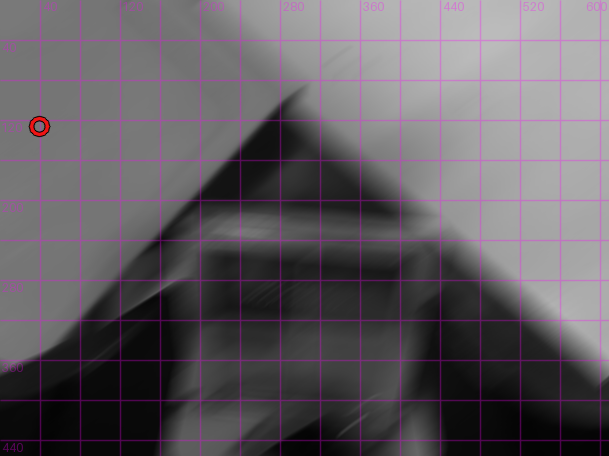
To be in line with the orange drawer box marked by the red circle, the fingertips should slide 6.3 cm left.
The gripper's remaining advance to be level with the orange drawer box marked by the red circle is 1.8 cm.
